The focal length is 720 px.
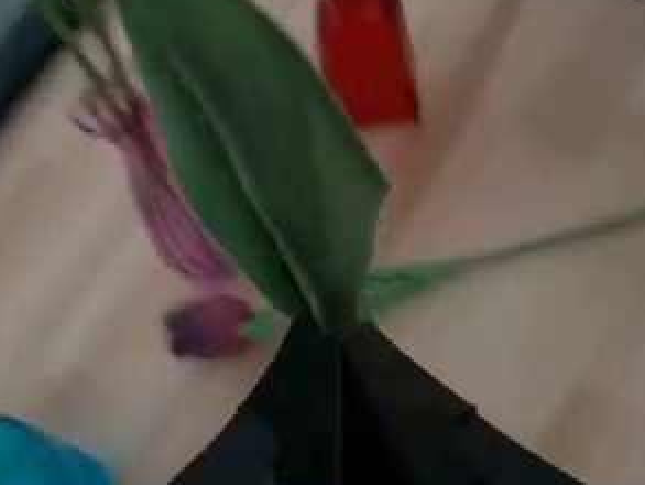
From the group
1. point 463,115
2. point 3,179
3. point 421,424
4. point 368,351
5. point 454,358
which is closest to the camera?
point 421,424

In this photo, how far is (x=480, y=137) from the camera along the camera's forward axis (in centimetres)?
39.4

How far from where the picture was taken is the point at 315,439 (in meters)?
0.069

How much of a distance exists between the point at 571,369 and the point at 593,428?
2.8 cm

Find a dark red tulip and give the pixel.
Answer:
(210, 322)

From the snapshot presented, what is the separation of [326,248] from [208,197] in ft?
0.062

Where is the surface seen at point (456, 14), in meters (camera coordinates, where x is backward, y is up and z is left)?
(-0.426, 0.135, -0.079)

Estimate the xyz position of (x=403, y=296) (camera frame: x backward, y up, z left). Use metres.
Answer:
(-0.372, -0.028, -0.041)

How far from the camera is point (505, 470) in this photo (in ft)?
0.210

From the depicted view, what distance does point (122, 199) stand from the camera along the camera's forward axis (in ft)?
1.409

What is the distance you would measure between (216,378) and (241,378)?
14 mm

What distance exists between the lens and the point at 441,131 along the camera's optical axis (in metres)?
0.401

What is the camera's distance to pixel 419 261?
1.234ft

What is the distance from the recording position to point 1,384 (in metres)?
0.403

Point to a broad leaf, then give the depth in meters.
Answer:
[315,283], 0.103 meters

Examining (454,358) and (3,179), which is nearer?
(454,358)

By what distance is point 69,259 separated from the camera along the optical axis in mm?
423

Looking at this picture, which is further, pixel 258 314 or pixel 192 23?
pixel 258 314
